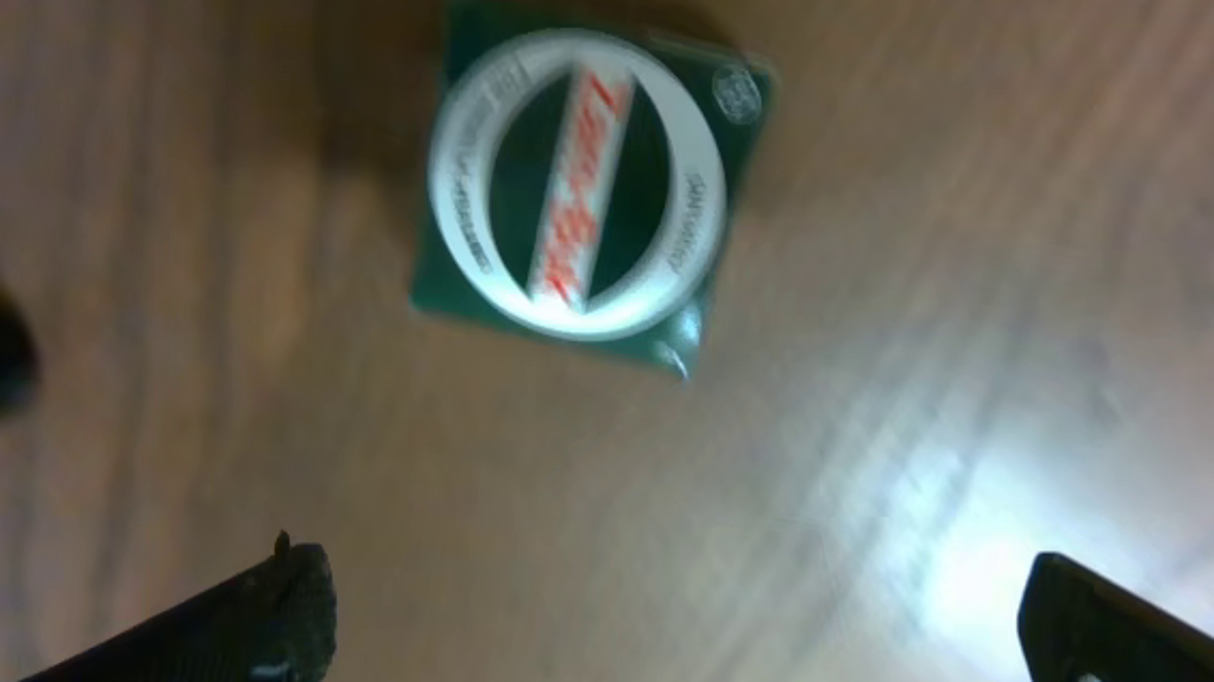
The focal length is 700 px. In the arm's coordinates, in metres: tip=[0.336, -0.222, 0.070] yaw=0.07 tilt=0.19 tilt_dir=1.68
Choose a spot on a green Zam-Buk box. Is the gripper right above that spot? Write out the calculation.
Green Zam-Buk box: pixel (599, 125)
Spot straight below the gripper: (679, 414)
Offset right in the image ≈ -0.015 m
Offset up in the image ≈ 0.066 m
Image right, in the arm's axes = (cos(yaw), sin(yaw)) = (cos(0.07), sin(0.07)) = (0.998, 0.070)
Image up, in the arm's axes = (-sin(yaw), cos(yaw)) = (-0.070, 0.998)
Move = offset right × image right + offset up × image up = -0.015 × (0.998, 0.070) + 0.066 × (-0.070, 0.998) = (-0.020, 0.065) m
Target = tip + move = (0.336, -0.222) + (-0.020, 0.065) = (0.316, -0.157) m
Length of the move = √((-0.020)² + 0.065²) = 0.068 m
Lined up (within 0.02 m)? 0.068 ≥ 0.02, so no
